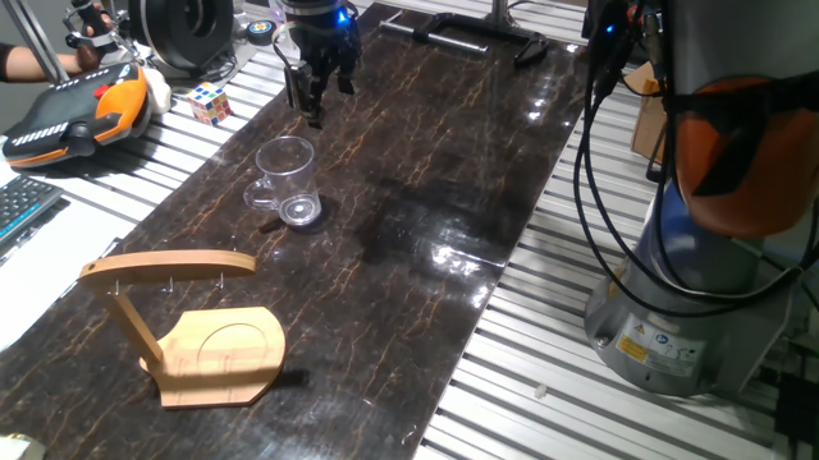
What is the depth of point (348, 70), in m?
0.831
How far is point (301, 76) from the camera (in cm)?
71.9
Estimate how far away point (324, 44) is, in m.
0.720
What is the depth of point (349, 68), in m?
0.827
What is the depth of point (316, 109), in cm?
77.8
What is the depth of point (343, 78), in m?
0.844
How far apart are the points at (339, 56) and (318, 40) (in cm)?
6.7
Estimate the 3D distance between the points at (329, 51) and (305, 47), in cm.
4.4
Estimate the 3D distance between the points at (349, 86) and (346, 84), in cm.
0.6
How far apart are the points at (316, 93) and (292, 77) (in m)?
0.046
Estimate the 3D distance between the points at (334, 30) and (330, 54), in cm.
5.4
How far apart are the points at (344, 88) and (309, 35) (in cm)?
15.2
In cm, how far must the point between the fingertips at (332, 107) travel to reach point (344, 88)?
4.3
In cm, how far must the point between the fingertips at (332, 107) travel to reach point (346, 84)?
4.4
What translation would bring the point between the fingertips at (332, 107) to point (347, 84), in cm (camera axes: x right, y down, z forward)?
2.0, -3.6, 1.6
